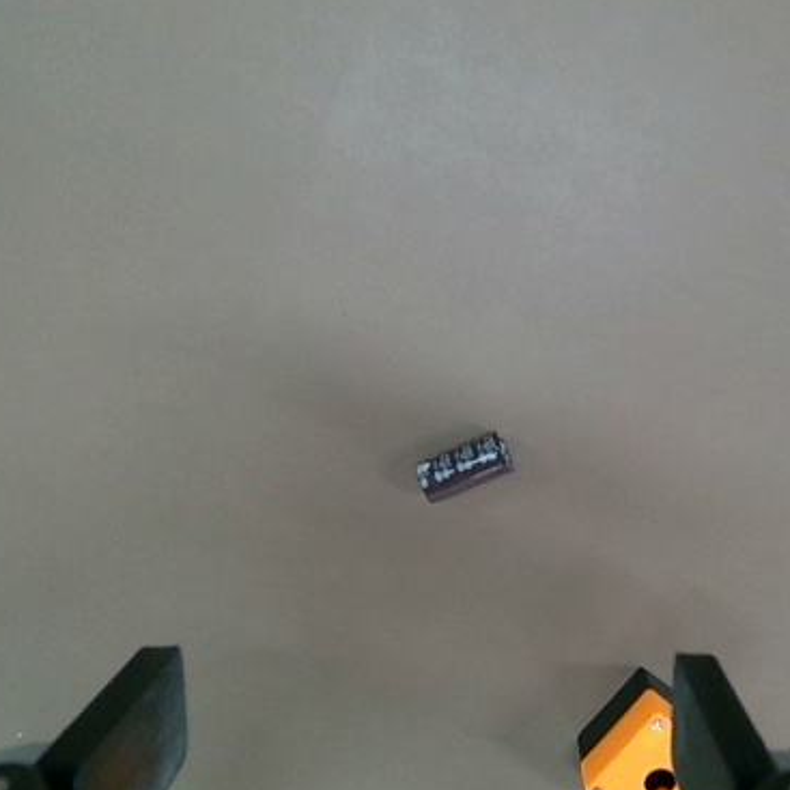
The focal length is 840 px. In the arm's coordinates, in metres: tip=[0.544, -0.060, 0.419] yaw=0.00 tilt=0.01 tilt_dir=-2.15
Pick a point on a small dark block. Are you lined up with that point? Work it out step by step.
Small dark block: at (478, 459)
Where the gripper would land: (474, 380)
Gap right in the image ≈ 0.003 m
Gap up in the image ≈ -0.051 m
Image right, in the arm's axes = (cos(yaw), sin(yaw)) = (cos(0.00), sin(0.00)) = (1.000, 0.000)
Image up, in the arm's axes = (-sin(yaw), cos(yaw)) = (0.000, 1.000)
Move = gap right · image right + gap up · image up = 0.003 · (1.000, 0.000) + (-0.051) · (0.000, 1.000) = (0.003, -0.051) m
New position = tip + move = (0.544, -0.060) + (0.003, -0.051) = (0.547, -0.111) m
Distance to move = √(0.003² + (-0.051)²) = 0.051 m
Lined up (within 0.02 m)? 0.051 ≥ 0.02, so no
